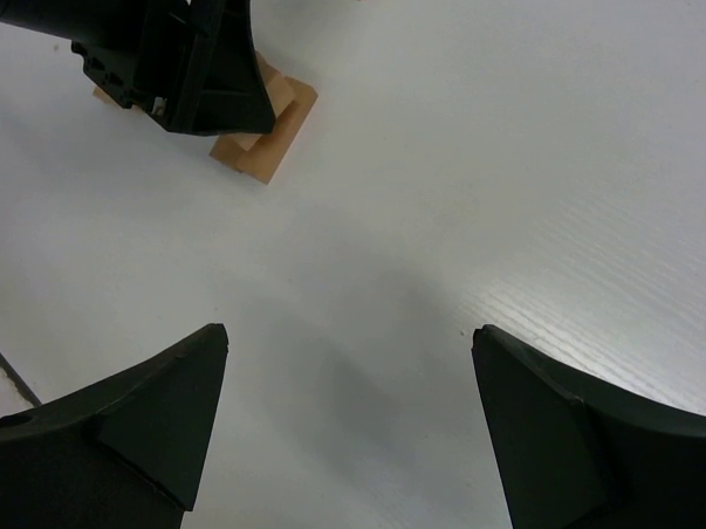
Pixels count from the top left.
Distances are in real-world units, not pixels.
* **straight-line distance point (431, 496) to point (635, 253):** 17.9 cm.
* **more distant of point (635, 253) / point (556, 406):** Point (635, 253).
* **Euclidean point (595, 117)–point (589, 276):** 9.6 cm.
* **point (595, 117) distance from viewpoint:** 27.2 cm.
* **estimated depth of point (431, 496):** 26.2 cm.
* **point (465, 166) depth from viewpoint:** 29.0 cm.
* **point (235, 527) distance from point (556, 406):** 27.5 cm.
